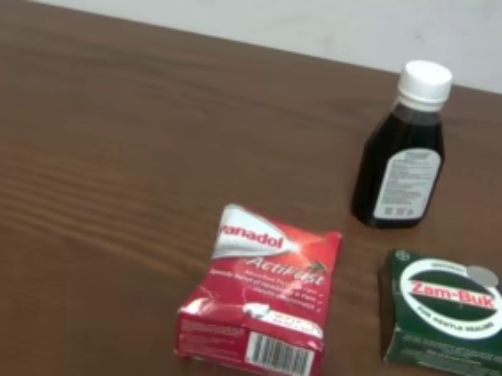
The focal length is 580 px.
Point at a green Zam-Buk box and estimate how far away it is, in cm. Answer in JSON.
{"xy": [446, 325], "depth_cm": 28.6}
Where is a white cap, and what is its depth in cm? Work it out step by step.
Position in the image: (426, 77)
Edges: (399, 79), (447, 91)
Apparent span = sqrt((447 - 399)^2 + (91 - 79)^2) = 49 px
True span: about 2.8 cm
Distance from the camera = focal length * true span / apparent span = 580 * 2.8 / 49 = 33.1 cm
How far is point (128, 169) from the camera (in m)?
0.417
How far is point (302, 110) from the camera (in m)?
0.518
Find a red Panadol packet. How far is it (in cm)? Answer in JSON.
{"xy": [254, 313], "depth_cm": 26.7}
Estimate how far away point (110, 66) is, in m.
0.557
